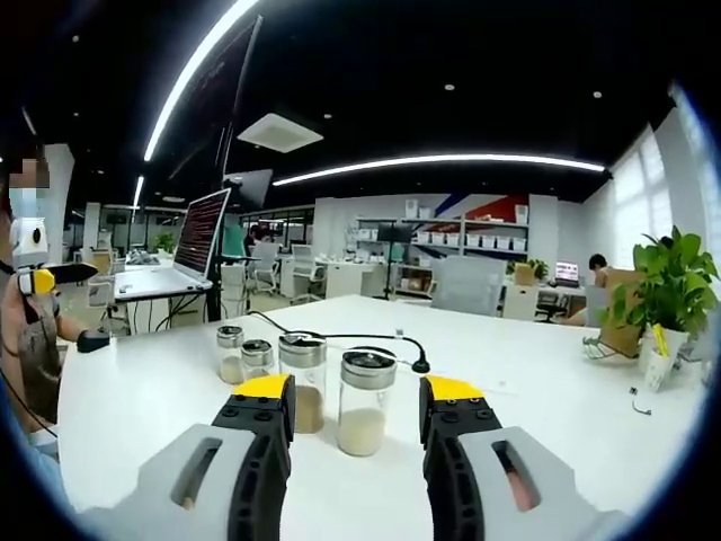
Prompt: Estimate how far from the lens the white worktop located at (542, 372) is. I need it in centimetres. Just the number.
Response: 37.5

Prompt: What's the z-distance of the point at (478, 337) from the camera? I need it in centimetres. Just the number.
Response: 64.0

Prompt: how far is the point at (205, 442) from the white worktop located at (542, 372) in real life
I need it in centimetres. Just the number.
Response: 58.9

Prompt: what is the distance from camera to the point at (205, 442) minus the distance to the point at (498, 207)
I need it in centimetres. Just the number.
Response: -425.6

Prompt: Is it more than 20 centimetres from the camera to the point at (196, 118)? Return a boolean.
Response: True

